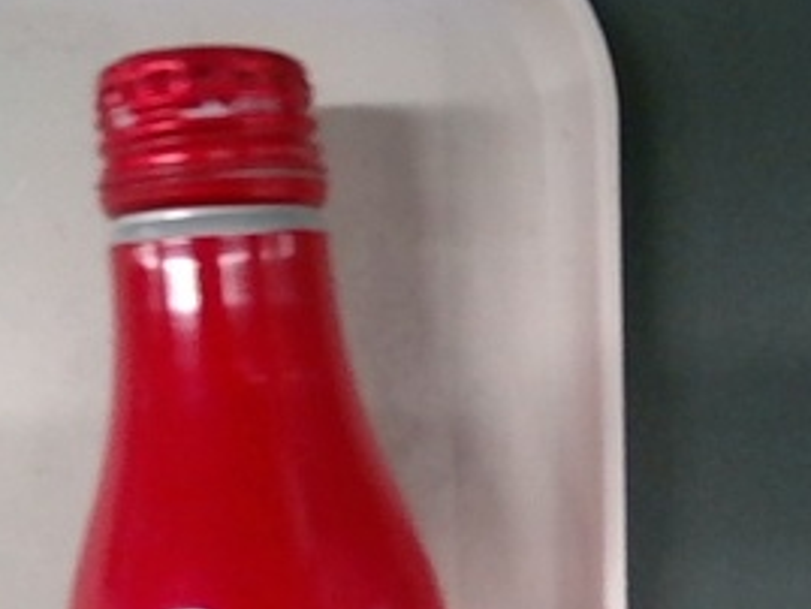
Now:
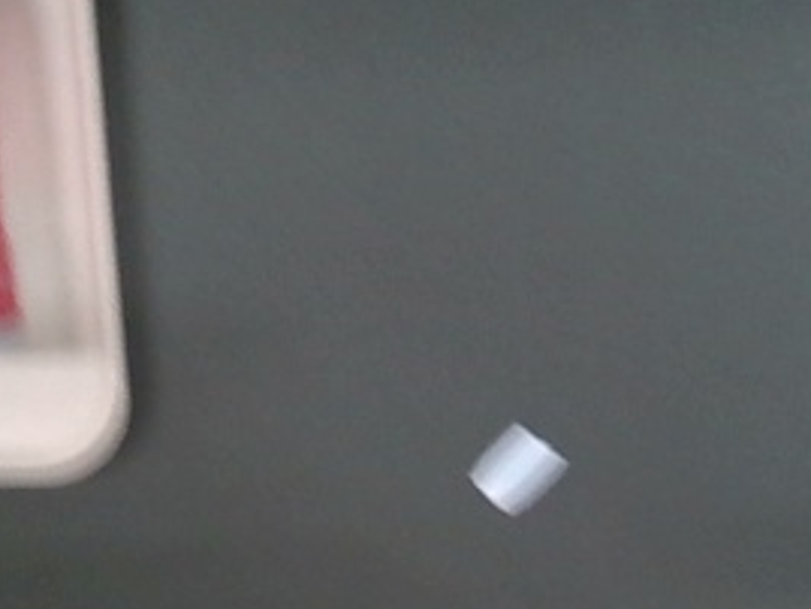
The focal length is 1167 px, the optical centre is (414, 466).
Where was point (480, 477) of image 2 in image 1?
out of view
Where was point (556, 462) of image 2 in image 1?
out of view
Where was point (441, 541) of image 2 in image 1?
out of view
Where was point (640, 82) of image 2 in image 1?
out of view
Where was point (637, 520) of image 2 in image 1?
out of view
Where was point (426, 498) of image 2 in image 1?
out of view
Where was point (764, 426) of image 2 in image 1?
out of view
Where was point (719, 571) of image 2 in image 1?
out of view
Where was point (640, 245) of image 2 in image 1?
out of view
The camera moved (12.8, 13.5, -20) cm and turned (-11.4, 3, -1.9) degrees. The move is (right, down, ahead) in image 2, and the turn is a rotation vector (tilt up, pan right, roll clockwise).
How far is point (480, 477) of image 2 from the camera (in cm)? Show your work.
Match in image 1: out of view, so can't triangulate
Estimated depth: about 43.7 cm
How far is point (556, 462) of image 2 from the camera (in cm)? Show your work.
Match in image 1: out of view, so can't triangulate
Estimated depth: about 43.6 cm
